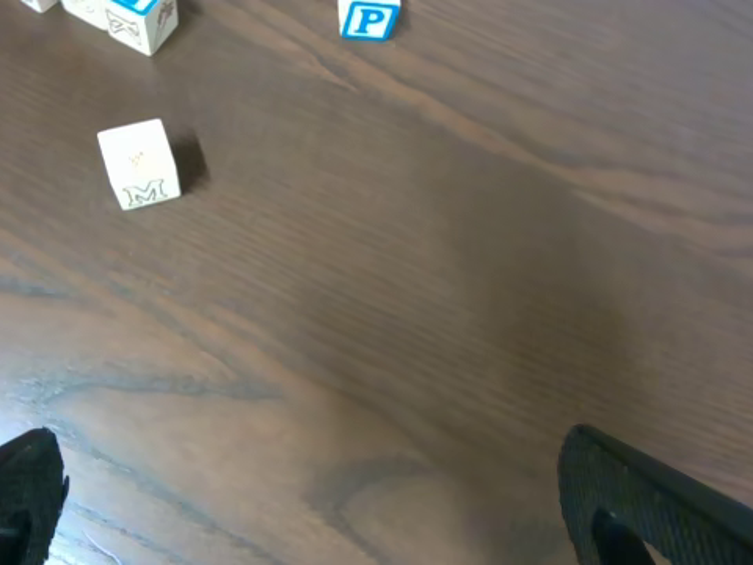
Quick check: width of the block located at (135, 146)? -> Approximately 3.0cm
